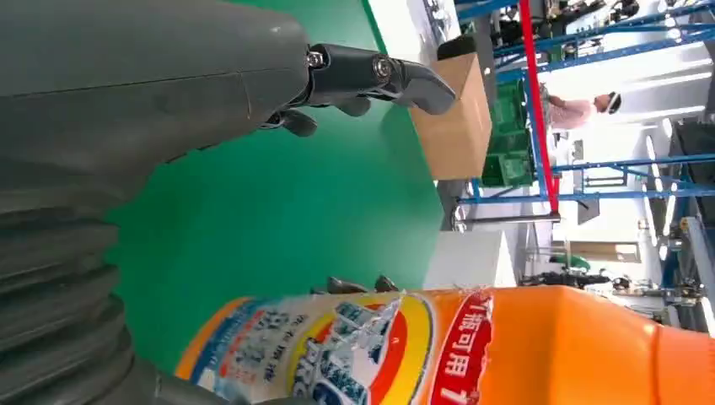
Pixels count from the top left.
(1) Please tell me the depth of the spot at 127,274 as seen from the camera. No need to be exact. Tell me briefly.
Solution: 29 cm from the camera.
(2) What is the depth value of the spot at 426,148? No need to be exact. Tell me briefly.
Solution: Looks like 81 cm.
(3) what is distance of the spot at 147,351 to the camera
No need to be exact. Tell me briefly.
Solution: Maybe 30 cm.
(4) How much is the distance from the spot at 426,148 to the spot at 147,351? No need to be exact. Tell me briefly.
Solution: ~66 cm
